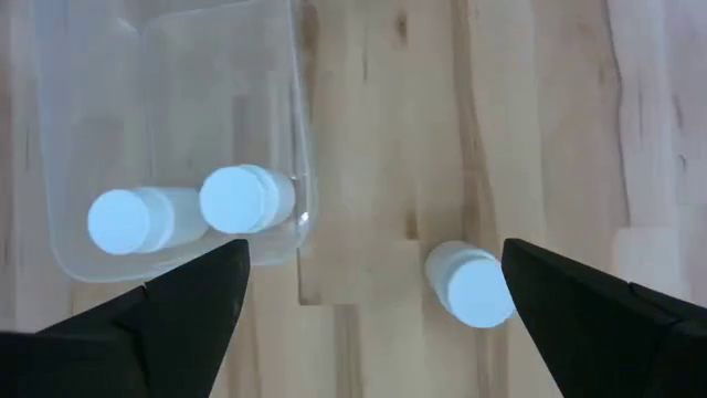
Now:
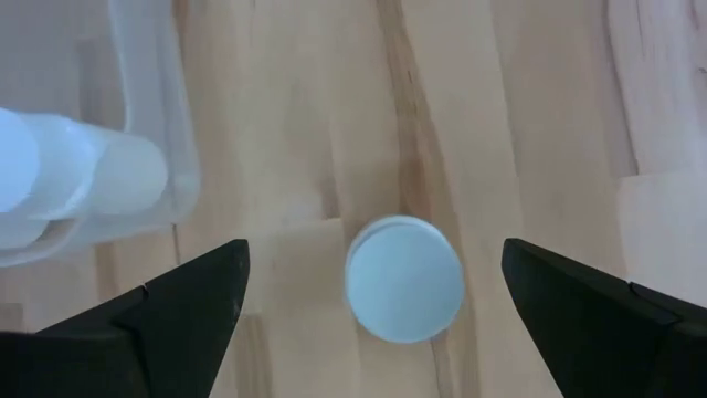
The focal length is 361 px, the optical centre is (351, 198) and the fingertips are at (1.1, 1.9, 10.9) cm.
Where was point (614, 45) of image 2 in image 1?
[621, 131]
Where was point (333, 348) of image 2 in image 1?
[406, 332]
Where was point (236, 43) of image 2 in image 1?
[351, 109]
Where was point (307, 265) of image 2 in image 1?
[392, 272]
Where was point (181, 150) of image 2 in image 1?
[303, 186]
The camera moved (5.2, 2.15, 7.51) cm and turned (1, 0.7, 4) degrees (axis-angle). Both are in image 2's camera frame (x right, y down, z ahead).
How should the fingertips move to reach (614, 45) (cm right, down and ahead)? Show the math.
Match in image 1: (621, 131)
Lens distortion: small
Corrected for the turn = (621, 131) rotated by (-1, -0.7, -4) degrees = (608, 120)
Shift in y = 120 − 45 = 75 px
Pixels from centre = 120 − 198 = -78 px
Depth = (focal length × move down − pixels from centre × move ahead) / shift = (361 × 2.15 − (-78) × 7.51) / 75 = (776.15 − (-585.78)) / 75 = 1361.93 / 75 = 18.2 cm
Right of the camera ≈ 13.5 cm
Down from the camera ≈ -7.8 cm
Offset = (right, down, depth) − fingertips = (13.5, -7.8, 18.2) − (1.1, 1.9, 10.9) = (12.4, -9.7, 7.3) cm
Between the fingers? no
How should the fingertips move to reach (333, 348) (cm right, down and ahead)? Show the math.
Match in image 1: (406, 332)
Lens distortion: small
Corrected for the turn = (406, 332) rotated by (-1, -0.7, -4) degrees = (411, 335)
Shift in x = 411 − 333 = 78 px
Pixels from centre = 411 − 351 = 60 px
Depth = (focal length × move right − pixels from centre × move ahead) / shift = (361 × 5.2 − 60 × 7.51) / 78 = (1877.2 − 450.6) / 78 = 1426.6 / 78 = 18.3 cm
Right of the camera = (x − centre x) × depth / focal length = (333 − 351) × 18.3 / 361 = -0.9 cm
Down from the camera = (y − centre y) × depth / focal length = (348 − 198) × 18.3 / 361 = 7.6 cm
Offset = (right, down, depth) − fingertips = (-0.9, 7.6, 18.3) − (1.1, 1.9, 10.9) = (-2.0, 5.7, 7.4) cm
Between the fingers? no
